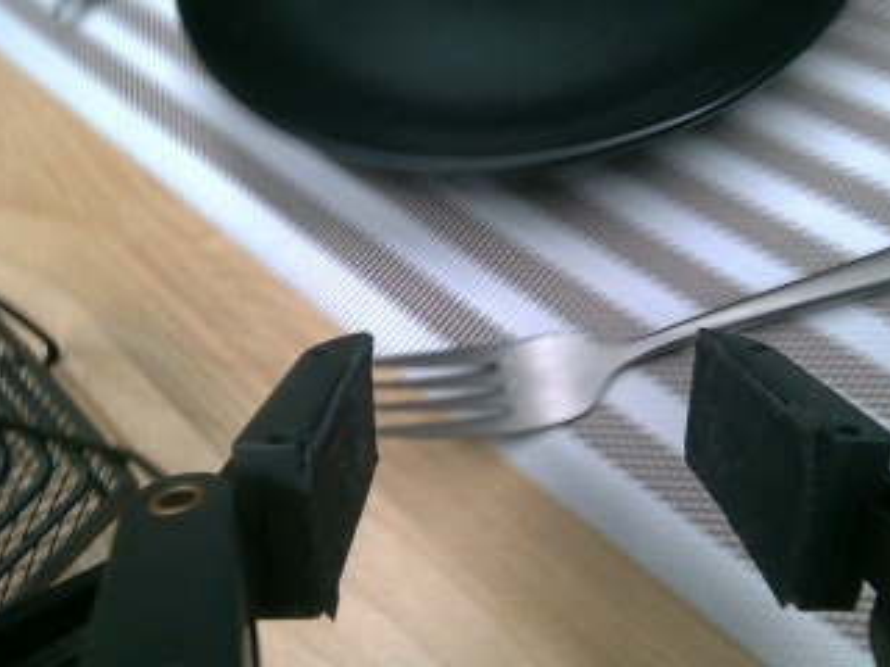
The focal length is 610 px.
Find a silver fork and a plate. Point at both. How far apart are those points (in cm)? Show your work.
Silver fork: pixel (527, 384), depth ≈ 15.2 cm
Plate: pixel (421, 84), depth ≈ 18.3 cm
Offset in the image plane ≈ 9.3 cm
Depth offset = 18.3 − 15.2 = 3.1 cm
Distance = √(offset in the image plane² + depth offset²) = √(9.3² + 3.1²) = 9.8 cm
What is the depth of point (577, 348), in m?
0.153
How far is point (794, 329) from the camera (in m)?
0.147
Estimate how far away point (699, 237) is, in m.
0.160
